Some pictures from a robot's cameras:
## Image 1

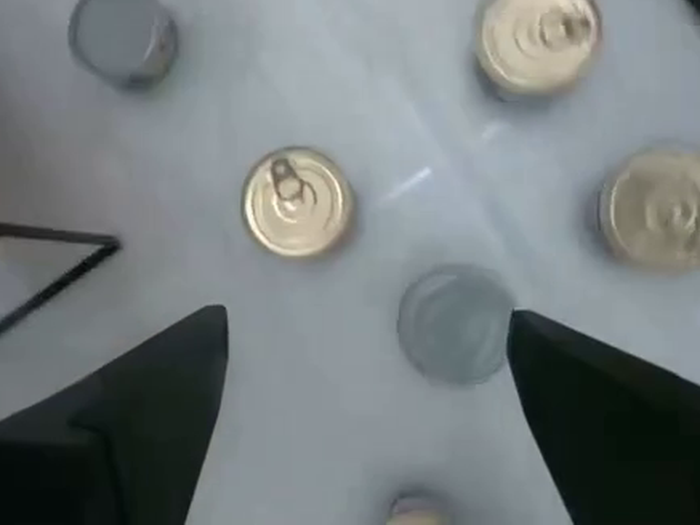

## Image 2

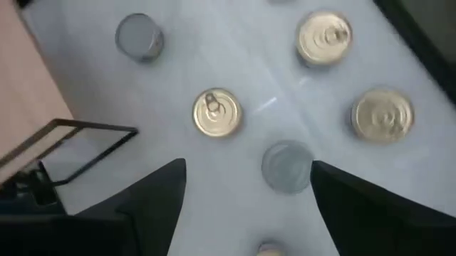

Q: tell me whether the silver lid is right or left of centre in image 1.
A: right
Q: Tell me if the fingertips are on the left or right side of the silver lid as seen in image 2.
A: left
